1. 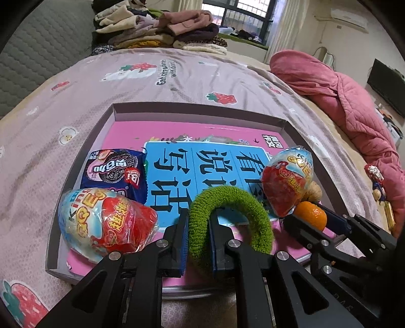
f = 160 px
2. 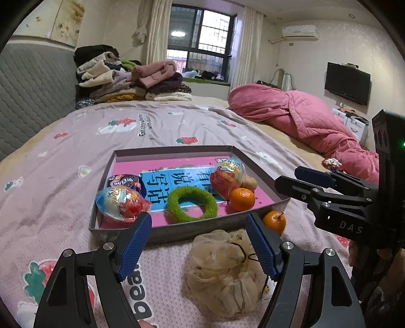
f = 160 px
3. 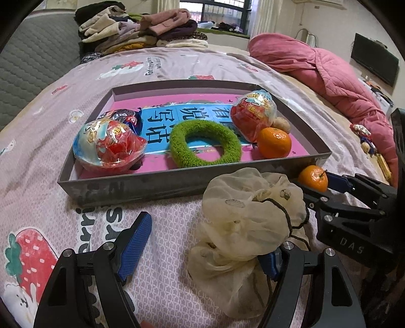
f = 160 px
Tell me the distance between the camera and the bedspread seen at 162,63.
~421 mm
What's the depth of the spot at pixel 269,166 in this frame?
~129 mm
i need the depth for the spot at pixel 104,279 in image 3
~48 mm
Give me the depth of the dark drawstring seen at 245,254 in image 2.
~129 mm
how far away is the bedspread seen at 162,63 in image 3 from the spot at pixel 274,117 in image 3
~442 mm
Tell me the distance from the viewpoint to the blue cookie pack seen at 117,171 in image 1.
~120 mm
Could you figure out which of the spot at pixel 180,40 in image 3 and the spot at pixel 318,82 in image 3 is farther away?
The spot at pixel 180,40 in image 3
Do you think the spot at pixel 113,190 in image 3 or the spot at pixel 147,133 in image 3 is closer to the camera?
The spot at pixel 113,190 in image 3
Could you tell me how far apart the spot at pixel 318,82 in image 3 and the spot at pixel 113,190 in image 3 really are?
~859 mm
